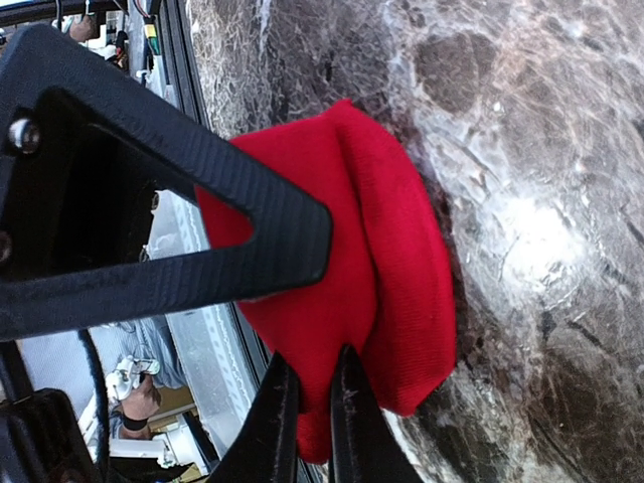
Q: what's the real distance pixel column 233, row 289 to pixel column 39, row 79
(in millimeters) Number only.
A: 58
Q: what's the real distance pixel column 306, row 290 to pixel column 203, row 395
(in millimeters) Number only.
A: 412
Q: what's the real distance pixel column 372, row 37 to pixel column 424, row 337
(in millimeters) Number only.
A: 66
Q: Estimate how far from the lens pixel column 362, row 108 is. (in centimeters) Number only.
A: 7.6
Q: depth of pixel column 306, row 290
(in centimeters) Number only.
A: 7.2
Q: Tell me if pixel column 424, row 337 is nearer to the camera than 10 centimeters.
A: yes
